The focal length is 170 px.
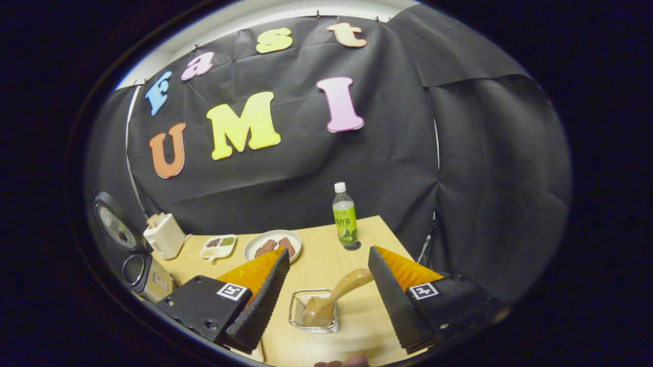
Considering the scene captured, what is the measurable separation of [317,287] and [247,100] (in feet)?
2.78

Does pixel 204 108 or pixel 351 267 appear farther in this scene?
pixel 204 108

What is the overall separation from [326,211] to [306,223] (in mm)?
116

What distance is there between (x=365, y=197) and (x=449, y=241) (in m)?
0.58

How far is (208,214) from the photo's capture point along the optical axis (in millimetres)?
680

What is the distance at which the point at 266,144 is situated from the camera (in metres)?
0.65

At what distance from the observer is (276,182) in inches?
26.93

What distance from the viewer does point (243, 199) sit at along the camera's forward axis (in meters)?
0.69

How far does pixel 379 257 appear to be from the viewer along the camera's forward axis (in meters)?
0.12

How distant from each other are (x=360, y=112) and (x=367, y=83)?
0.610ft

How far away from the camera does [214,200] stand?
669 millimetres

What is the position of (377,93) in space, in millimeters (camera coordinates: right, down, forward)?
(235, -498, 620)

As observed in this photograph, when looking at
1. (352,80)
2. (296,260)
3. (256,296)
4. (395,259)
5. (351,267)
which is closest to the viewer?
(256,296)

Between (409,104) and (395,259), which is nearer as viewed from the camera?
(395,259)

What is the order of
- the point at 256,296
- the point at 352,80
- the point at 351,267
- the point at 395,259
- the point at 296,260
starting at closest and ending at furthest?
the point at 256,296
the point at 395,259
the point at 351,267
the point at 296,260
the point at 352,80

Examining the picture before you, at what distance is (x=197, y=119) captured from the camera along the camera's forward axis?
554 mm

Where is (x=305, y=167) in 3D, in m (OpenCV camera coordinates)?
(-0.092, -0.093, 0.682)

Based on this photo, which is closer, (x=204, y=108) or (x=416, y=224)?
(x=204, y=108)

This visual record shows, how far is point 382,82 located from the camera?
1.974 ft

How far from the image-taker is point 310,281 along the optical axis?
35.2 cm

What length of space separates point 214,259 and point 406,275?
0.64 metres

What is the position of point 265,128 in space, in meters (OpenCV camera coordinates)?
(-0.271, -0.291, 0.637)

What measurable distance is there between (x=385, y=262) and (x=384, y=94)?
0.79m
